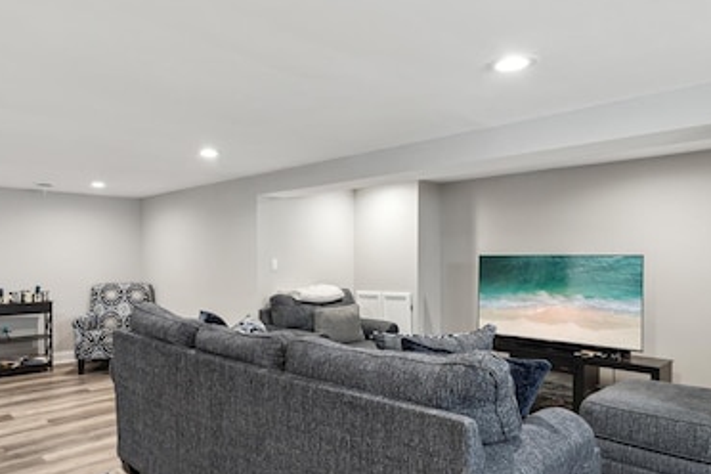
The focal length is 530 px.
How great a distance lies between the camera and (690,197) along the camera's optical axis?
15.6 ft

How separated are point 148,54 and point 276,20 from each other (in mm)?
635

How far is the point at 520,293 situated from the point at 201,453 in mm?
3798

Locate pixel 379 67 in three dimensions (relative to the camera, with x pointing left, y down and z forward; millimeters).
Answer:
(-87, -779, 2571)

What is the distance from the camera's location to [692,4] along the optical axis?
6.95 feet

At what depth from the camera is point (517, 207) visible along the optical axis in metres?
5.69

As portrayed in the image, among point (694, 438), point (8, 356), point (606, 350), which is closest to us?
point (694, 438)

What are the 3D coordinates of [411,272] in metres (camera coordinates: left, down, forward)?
(-0.57, 0.40, 5.99)

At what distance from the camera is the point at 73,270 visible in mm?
6482

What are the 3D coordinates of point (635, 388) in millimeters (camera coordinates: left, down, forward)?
(-1691, 956, 3588)

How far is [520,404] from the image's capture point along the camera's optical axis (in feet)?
7.16

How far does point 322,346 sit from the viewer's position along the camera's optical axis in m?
2.06

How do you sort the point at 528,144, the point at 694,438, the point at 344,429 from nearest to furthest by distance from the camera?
the point at 344,429, the point at 694,438, the point at 528,144

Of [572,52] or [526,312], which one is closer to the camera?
[572,52]

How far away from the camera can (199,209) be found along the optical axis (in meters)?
6.26

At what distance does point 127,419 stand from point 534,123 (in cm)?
314

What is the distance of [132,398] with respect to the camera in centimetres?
294

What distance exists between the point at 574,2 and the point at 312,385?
1621 mm

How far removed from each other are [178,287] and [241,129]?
3.62 m

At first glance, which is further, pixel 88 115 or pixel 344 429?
pixel 88 115

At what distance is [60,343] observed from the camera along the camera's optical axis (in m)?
6.32

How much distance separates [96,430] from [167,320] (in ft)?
5.87

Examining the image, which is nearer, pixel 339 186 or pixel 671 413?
pixel 671 413
